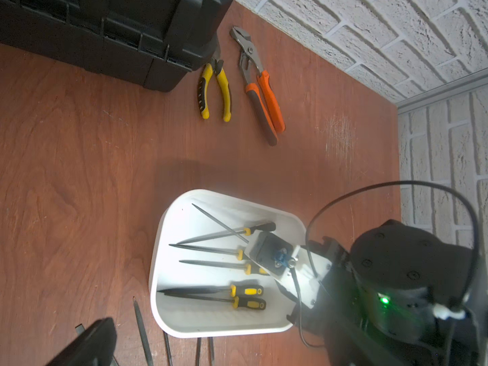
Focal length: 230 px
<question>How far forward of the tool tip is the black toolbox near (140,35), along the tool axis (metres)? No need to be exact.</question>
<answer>0.19</answer>
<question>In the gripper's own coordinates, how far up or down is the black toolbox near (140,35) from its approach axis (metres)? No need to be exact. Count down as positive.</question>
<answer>-0.12</answer>
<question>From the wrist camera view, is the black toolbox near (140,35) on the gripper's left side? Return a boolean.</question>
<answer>true</answer>
